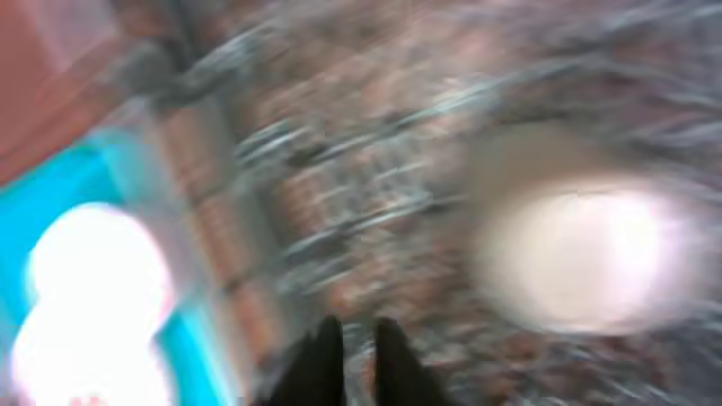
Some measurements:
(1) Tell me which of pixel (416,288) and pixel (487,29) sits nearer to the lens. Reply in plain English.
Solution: Pixel (487,29) is closer to the camera.
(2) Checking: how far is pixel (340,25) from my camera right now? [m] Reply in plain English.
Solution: It's 0.235 metres away.
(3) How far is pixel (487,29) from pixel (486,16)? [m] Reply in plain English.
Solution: approx 0.007 metres
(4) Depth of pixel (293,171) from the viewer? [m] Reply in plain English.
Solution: Looks like 0.270 metres.
